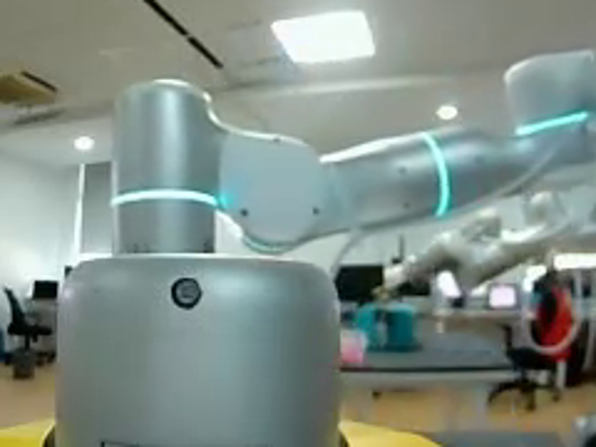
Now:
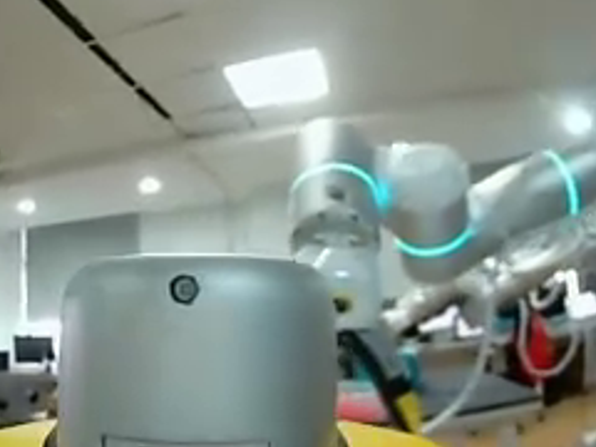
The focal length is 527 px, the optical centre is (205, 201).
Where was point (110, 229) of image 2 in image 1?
hidden
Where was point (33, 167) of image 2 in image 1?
[91, 106]
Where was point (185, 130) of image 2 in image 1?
[236, 79]
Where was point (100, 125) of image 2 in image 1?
[155, 70]
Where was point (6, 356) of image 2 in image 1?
[55, 285]
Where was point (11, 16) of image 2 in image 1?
out of view
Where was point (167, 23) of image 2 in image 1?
out of view
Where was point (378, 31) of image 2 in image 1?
out of view
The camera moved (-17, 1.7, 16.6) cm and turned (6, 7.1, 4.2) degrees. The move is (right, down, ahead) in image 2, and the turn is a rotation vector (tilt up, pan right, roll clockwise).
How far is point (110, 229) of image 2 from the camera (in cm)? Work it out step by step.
Same point in image 1: hidden, so can't triangulate
Estimated depth ≈ 586.5 cm
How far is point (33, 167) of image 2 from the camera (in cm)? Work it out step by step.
Same point in image 1: (91, 106)
Lens distortion: too large to triangulate
Estimated depth ≈ 456.0 cm
